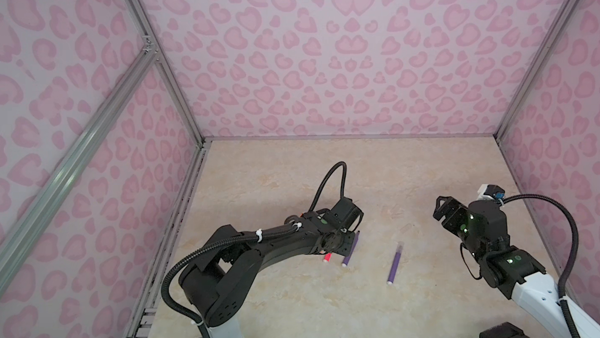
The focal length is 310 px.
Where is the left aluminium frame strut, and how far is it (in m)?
(148, 52), 0.915 m
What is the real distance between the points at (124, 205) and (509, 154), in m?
1.310
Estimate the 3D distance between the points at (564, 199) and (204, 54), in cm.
119.4
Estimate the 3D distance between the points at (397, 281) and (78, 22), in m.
0.997
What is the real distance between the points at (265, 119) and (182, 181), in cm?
38.0
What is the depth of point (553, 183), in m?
0.989
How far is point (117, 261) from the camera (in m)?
0.825
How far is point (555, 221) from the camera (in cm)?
98.3
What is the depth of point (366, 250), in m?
0.939
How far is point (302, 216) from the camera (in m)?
0.657
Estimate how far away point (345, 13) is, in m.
0.916
